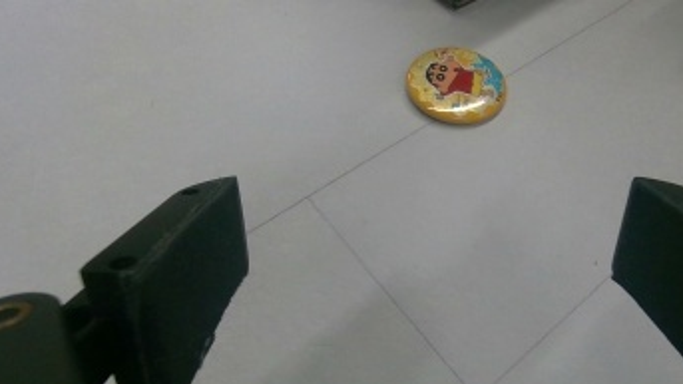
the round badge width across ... 4.2 centimetres
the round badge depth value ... 18.3 centimetres
